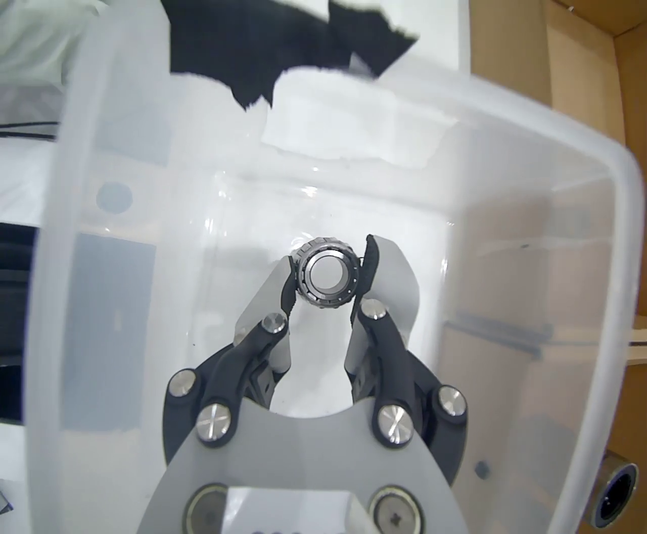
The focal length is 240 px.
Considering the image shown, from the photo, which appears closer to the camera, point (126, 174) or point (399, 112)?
point (126, 174)

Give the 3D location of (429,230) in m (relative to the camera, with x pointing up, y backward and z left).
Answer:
(0.020, -0.173, -0.084)

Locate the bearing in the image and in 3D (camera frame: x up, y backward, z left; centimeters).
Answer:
(327, 274), at (-0.8, -12.0, -0.6)

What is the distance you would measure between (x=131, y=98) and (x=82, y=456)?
21.4cm

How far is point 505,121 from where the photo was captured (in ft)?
0.248

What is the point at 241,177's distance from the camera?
154 millimetres

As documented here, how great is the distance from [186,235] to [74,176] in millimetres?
95

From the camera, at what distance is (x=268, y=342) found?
0.082m

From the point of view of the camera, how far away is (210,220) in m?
0.152

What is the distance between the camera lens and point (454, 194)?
14.6 cm

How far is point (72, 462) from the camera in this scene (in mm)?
141

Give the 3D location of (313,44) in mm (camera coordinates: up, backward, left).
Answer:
(59, -64, 0)

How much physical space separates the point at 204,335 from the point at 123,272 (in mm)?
62

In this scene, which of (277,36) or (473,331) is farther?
(473,331)

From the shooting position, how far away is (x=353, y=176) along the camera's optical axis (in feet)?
0.503

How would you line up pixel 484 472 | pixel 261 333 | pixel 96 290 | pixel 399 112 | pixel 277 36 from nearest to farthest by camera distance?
pixel 277 36 < pixel 261 333 < pixel 484 472 < pixel 96 290 < pixel 399 112

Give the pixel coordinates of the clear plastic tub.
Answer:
(530, 146)

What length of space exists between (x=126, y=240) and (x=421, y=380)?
0.560ft

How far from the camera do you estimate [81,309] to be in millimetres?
141
